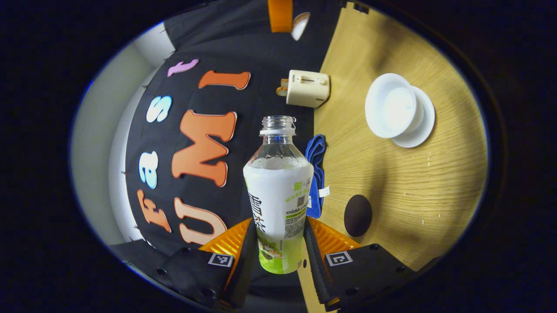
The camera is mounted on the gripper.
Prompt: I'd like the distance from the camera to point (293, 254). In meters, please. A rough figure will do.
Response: Looks like 0.10 m.

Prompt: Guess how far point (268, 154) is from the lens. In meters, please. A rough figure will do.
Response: The depth is 0.09 m.

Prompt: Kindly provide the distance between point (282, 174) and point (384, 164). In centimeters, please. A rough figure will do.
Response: It's about 17 cm.

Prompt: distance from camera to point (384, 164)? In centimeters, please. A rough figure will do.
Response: 16 cm from the camera.

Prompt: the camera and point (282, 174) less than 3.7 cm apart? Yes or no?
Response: No

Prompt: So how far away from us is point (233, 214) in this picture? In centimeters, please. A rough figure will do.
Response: 50 cm from the camera.

